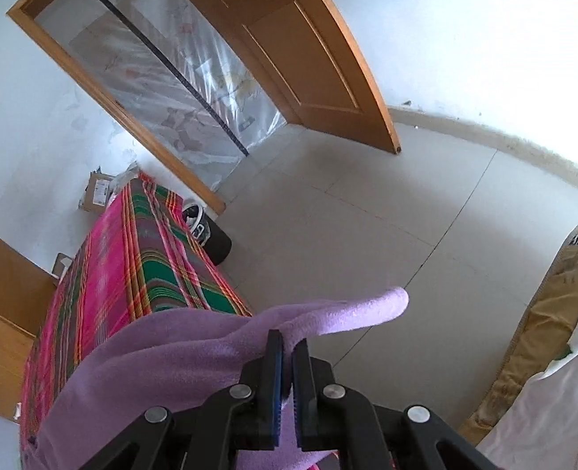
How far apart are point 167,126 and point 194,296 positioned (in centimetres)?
167.1

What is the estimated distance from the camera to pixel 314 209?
1.256 metres

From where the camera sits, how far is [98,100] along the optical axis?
102.2 cm

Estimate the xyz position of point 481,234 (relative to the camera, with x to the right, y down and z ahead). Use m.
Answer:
(0.656, -0.021, 0.763)

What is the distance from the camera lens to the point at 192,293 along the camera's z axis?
0.251m

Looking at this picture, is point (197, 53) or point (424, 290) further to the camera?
point (197, 53)

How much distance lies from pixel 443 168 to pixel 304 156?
816 millimetres

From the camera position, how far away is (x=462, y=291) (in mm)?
703

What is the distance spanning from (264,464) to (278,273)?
3.462 ft

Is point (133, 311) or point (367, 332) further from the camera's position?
point (367, 332)

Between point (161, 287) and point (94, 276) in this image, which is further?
point (94, 276)

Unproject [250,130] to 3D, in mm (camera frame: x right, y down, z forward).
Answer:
(-279, -781, 1897)

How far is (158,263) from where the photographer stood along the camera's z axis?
0.250 meters

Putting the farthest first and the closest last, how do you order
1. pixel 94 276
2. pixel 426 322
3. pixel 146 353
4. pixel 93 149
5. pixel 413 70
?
pixel 93 149
pixel 413 70
pixel 426 322
pixel 94 276
pixel 146 353

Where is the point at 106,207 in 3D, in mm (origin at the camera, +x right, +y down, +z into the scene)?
(-901, -162, 1124)

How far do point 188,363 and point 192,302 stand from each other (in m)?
0.104

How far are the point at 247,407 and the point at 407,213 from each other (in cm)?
102.8

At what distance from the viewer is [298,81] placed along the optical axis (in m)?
1.333

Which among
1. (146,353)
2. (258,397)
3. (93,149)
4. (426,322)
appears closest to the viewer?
(258,397)

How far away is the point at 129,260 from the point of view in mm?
269

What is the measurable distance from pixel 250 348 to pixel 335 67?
3.935ft

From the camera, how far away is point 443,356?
62.9 centimetres

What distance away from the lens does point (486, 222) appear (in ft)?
2.530
